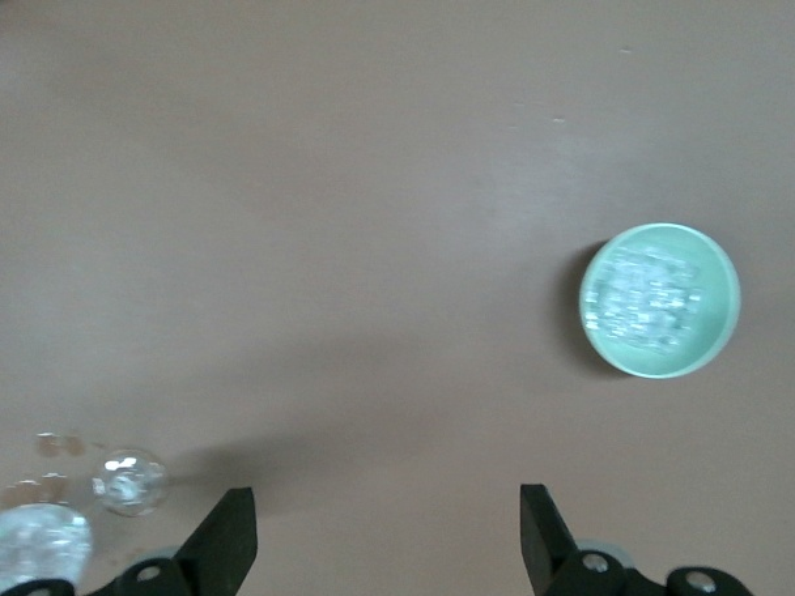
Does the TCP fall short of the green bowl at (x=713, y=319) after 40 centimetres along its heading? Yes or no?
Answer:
No
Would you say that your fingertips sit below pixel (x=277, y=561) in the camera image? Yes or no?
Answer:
No
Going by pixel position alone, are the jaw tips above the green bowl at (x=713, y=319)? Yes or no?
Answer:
No
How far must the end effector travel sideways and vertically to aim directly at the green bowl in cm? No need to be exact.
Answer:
right by 28, then up by 2
